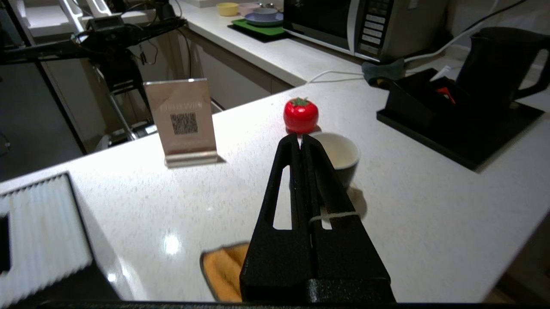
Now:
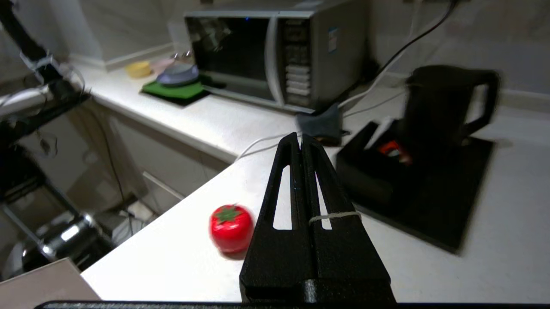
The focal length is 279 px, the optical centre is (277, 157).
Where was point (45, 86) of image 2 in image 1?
[154, 8]
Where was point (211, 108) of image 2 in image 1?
[289, 47]
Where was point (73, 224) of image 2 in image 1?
[153, 124]
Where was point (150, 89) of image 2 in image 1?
[238, 23]
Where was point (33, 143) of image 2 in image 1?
[137, 52]
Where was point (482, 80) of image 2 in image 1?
[546, 44]
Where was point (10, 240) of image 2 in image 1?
[99, 133]
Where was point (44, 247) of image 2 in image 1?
[132, 133]
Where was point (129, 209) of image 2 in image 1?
hidden
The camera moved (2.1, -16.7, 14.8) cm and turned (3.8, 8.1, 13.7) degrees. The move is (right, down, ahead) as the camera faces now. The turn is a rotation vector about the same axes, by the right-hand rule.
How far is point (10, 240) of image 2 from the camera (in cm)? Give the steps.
Same point in image 1: (99, 133)
Lens distortion: too large to triangulate
Depth ~ 141.0 cm
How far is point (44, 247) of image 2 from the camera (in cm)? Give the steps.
Same point in image 1: (132, 133)
Lens distortion: too large to triangulate
Depth ~ 95.8 cm
